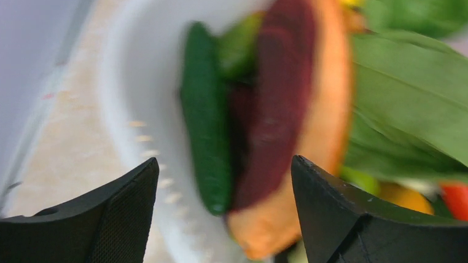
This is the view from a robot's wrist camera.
Which arrow key, right or left, moves a cursor on this image from the cucumber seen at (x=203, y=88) toward the red pepper seen at (x=462, y=195)? Return JSON.
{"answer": "right"}

From the camera's view, which side of the cucumber should I push, left or right, to slide it away from the red pepper seen at (x=462, y=195)? Return JSON.
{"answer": "right"}

